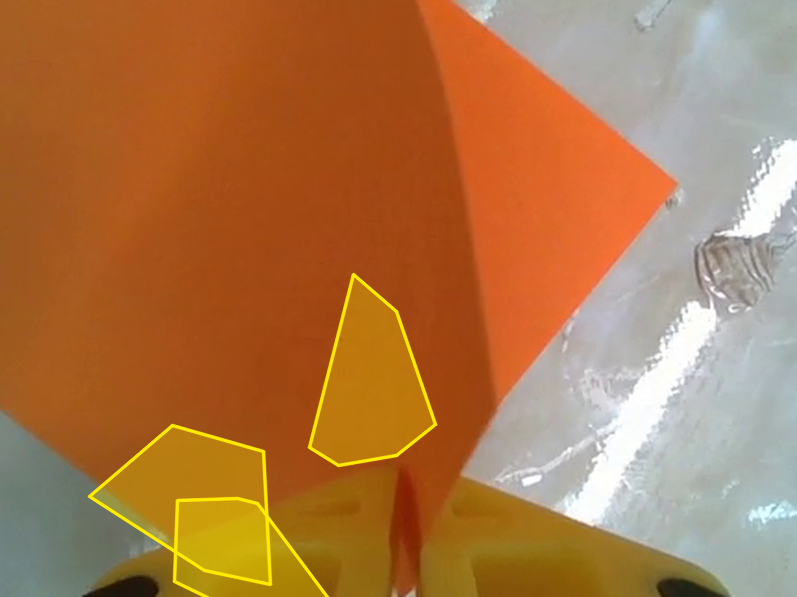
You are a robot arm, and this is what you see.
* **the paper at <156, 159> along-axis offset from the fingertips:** 40 mm
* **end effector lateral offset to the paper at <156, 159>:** 40 mm to the left
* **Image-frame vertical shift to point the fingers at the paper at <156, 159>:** up
